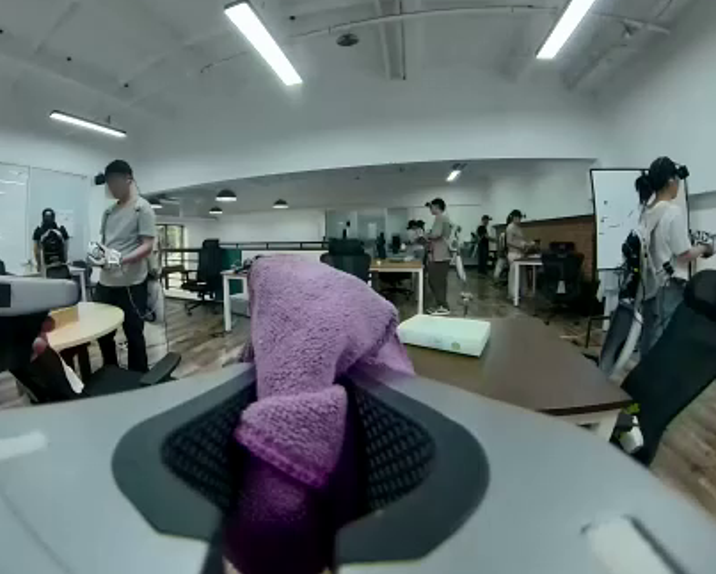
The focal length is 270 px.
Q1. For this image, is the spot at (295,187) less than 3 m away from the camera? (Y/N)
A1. N.

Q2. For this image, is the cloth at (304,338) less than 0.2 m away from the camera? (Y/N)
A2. Y.

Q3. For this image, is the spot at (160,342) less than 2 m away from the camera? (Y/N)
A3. N.

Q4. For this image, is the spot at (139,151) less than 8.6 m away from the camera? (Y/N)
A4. Y.

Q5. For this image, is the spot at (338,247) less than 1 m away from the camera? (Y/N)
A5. N.

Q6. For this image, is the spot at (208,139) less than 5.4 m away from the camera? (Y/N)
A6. Y.

